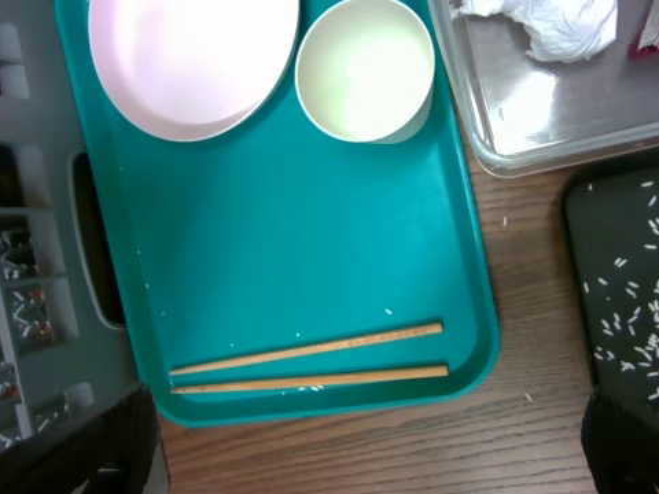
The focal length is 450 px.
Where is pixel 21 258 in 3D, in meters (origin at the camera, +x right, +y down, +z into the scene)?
(-0.226, 0.009, 0.347)

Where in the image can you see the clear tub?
(578, 117)

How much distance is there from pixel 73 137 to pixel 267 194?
6.95 inches

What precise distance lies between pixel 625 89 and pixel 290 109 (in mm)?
229

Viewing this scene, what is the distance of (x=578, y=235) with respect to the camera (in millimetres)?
278

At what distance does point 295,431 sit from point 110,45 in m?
0.35

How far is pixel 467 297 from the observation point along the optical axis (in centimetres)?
30.9

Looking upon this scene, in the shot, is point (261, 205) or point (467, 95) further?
point (261, 205)

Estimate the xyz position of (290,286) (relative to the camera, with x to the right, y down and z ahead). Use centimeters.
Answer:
(-3.0, 3.1, 35.7)

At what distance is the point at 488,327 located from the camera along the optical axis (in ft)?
0.97

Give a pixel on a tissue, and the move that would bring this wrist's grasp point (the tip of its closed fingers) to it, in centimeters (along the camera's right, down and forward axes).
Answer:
(552,25), offset (11.8, -16.0, 14.5)

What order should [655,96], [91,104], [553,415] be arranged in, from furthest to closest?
[91,104] > [553,415] > [655,96]

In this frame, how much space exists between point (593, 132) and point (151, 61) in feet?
1.12

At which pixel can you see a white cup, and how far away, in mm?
(365, 69), 242 mm

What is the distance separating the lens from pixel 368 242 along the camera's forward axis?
0.33 metres

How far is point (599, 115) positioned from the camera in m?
0.27

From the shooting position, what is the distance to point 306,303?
0.35 metres

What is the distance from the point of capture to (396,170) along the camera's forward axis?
0.32 meters

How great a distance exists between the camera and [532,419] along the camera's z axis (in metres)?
0.30

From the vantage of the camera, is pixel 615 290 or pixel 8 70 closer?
pixel 615 290
